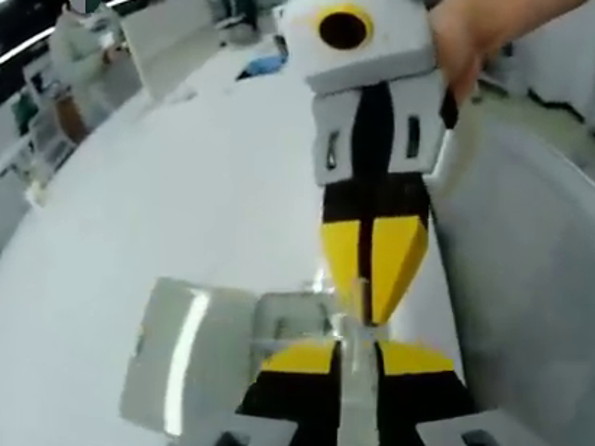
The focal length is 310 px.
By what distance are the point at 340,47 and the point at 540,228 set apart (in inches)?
9.49

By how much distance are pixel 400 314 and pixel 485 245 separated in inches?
4.79

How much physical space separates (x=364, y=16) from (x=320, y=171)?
8.4cm

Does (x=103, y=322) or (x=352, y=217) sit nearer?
(x=352, y=217)

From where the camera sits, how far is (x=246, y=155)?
1.934 ft

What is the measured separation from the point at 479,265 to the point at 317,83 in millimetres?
264

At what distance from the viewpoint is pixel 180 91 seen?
1006mm

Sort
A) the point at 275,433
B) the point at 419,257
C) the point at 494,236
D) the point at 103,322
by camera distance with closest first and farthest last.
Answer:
the point at 275,433, the point at 419,257, the point at 494,236, the point at 103,322

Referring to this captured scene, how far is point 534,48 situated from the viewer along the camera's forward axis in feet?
5.359

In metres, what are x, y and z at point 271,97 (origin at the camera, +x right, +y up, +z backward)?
(-0.078, 0.330, -0.772)

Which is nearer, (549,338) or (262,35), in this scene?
(549,338)

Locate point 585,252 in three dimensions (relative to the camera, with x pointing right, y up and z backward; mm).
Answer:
(230, -28, -167)

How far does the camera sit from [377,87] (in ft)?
0.534

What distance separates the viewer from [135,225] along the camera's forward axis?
0.525m

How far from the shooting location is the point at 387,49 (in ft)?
0.424

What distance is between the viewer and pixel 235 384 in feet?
0.838

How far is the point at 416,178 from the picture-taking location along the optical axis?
0.425 feet
